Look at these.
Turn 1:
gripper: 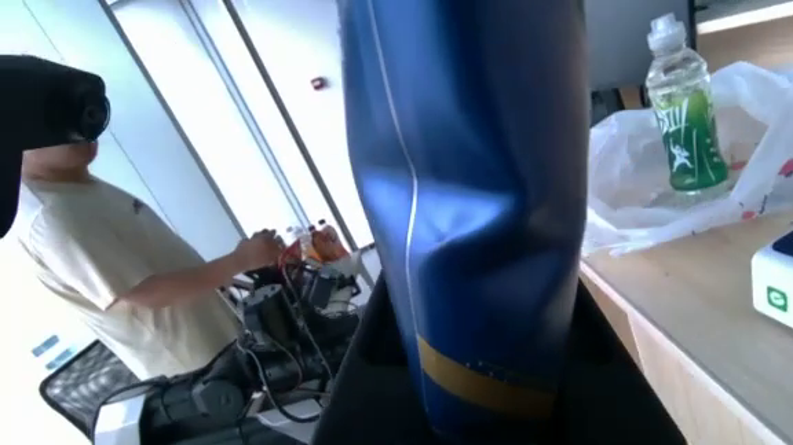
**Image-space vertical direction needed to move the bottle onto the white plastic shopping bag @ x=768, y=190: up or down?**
down

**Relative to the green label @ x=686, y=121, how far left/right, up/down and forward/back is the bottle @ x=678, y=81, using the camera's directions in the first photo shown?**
left: 2.3 cm; up: 4.6 cm; back: 2.2 cm

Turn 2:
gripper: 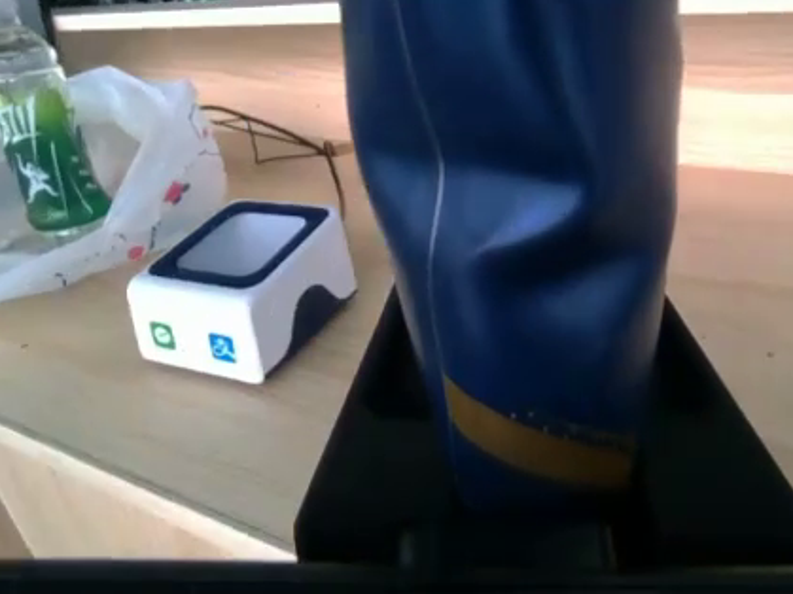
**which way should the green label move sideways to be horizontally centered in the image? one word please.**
right

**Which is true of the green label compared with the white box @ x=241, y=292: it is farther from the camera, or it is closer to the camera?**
farther

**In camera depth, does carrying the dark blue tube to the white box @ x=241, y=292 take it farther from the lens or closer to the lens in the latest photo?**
farther

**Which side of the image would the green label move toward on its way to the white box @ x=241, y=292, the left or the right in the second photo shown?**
right

